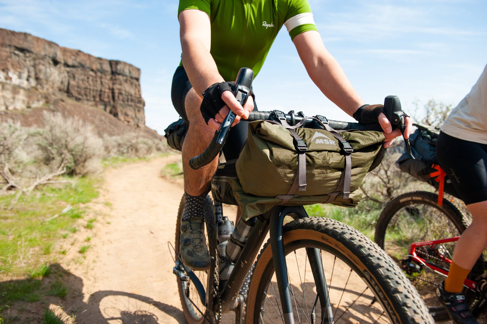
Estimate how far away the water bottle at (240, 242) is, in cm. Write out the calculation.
Endpoints: (255, 216), (232, 262)
Real size ≈ 27.6 cm
Apparent size = sqrt((255 - 232)^2 + (262 - 216)^2) = 51 px
Focal length ≈ 290 px
Depth = focal length * real size / apparent size = 290 * 27.6 / 51 = 156.9 cm
